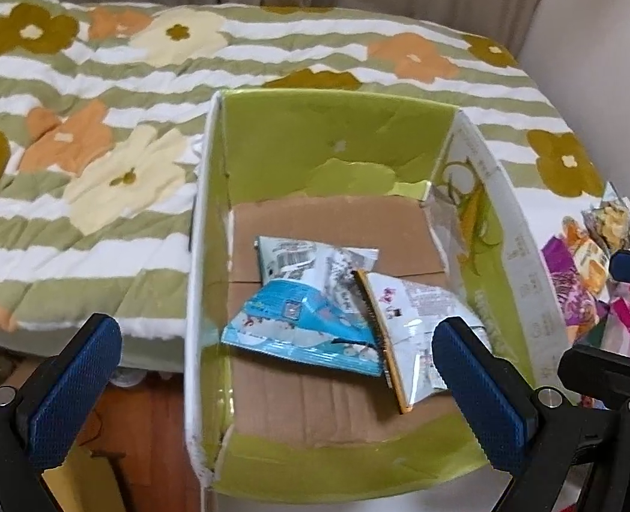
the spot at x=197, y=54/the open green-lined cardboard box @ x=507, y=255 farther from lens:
the spot at x=197, y=54
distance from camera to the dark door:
no dark door in this image
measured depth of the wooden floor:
31.1 inches
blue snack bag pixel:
x=296, y=326
